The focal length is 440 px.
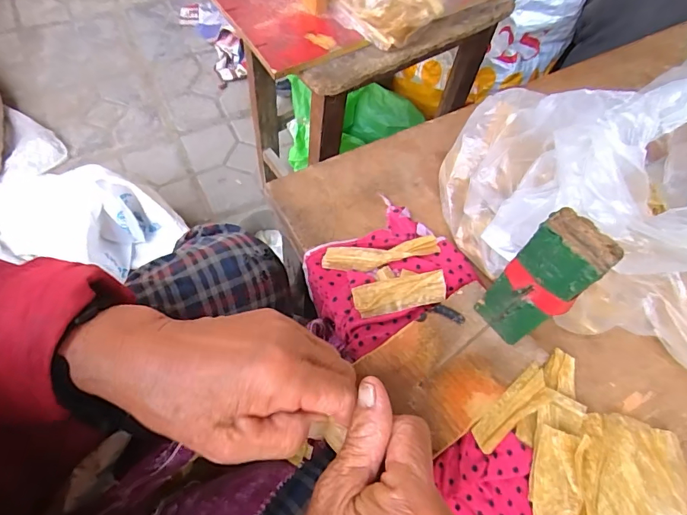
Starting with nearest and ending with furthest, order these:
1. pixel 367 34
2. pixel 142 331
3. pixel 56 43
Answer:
pixel 142 331, pixel 367 34, pixel 56 43

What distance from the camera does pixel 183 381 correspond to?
210 millimetres

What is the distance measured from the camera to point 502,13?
0.61m

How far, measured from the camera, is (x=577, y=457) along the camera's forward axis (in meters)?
0.28

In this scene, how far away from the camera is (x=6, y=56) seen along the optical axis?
3.635 feet

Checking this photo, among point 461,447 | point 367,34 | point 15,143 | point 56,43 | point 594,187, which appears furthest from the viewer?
point 56,43

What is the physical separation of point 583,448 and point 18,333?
33.3 cm

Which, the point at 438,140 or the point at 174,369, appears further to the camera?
the point at 438,140

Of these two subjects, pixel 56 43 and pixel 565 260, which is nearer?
pixel 565 260

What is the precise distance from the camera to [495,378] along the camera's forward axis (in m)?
0.31

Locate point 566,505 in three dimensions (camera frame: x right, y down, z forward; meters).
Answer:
(0.137, 0.152, 0.273)

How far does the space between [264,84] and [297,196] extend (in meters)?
0.39

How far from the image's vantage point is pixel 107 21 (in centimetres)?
117.9

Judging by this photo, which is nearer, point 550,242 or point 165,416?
point 165,416

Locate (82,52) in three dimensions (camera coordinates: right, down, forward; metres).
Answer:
(-0.655, -0.513, 1.114)

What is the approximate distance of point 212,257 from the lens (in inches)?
13.60

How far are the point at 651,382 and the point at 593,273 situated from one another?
172mm

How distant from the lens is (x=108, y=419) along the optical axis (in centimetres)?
32.6

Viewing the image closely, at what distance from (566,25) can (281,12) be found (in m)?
0.50

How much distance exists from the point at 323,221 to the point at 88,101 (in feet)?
3.18

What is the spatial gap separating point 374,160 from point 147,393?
0.960ft

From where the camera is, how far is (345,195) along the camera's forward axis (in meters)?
0.40

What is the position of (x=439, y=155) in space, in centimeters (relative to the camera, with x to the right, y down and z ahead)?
(9.2, -9.7, 42.5)
